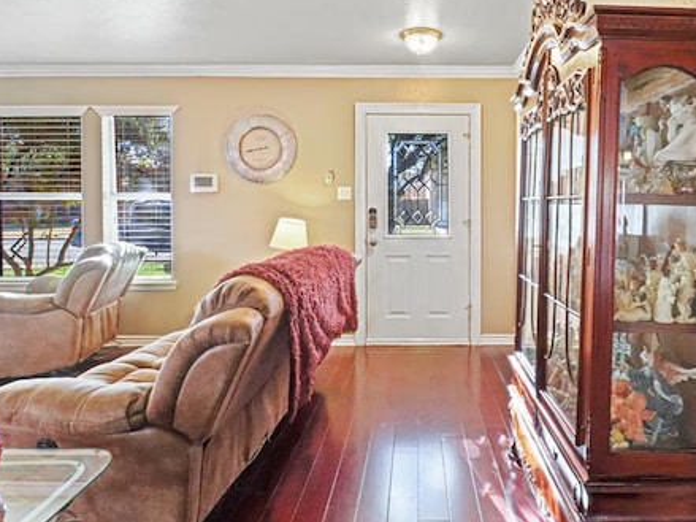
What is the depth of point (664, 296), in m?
1.594
